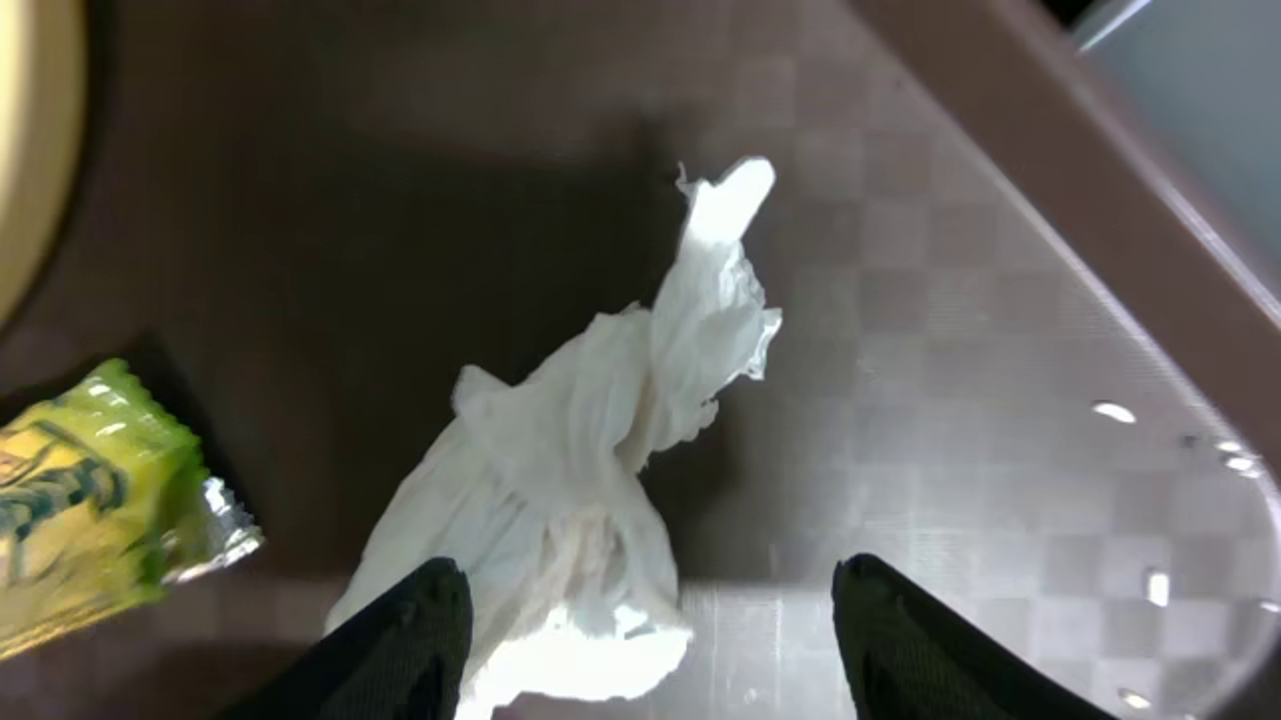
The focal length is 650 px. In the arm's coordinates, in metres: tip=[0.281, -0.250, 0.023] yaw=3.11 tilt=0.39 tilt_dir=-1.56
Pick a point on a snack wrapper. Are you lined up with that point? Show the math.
Snack wrapper: at (123, 523)
Going straight down, the gripper lands at: (641, 552)
Gap right in the picture ≈ -0.098 m
Gap up in the picture ≈ 0.001 m
Picture right, in the arm's axes = (cos(yaw), sin(yaw)) = (cos(3.11), sin(3.11)) = (-1.000, 0.032)
Picture up, in the arm's axes = (-sin(yaw), cos(yaw)) = (-0.032, -1.000)
Move = gap right × picture right + gap up × picture up = -0.098 × (-1.000, 0.032) + 0.001 × (-0.032, -1.000) = (0.098, -0.004) m
Goal = tip + move = (0.281, -0.250) + (0.098, -0.004) = (0.379, -0.254) m
Length of the move = √(0.098² + (-0.004)²) = 0.098 m
Lined up (within 0.02 m)? 0.098 ≥ 0.02, so no
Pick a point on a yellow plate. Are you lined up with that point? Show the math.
Yellow plate: at (37, 109)
Going straight down, the gripper lands at: (641, 552)
Gap right in the picture ≈ -0.104 m
Gap up in the picture ≈ 0.075 m
Picture right, in the arm's axes = (cos(yaw), sin(yaw)) = (cos(3.11), sin(3.11)) = (-1.000, 0.032)
Picture up, in the arm's axes = (-sin(yaw), cos(yaw)) = (-0.032, -1.000)
Move = gap right × picture right + gap up × picture up = -0.104 × (-1.000, 0.032) + 0.075 × (-0.032, -1.000) = (0.102, -0.078) m
Goal = tip + move = (0.281, -0.250) + (0.102, -0.078) = (0.383, -0.328) m
Length of the move = √(0.102² + (-0.078)²) = 0.128 m
Lined up (within 0.02 m)? 0.128 ≥ 0.02, so no
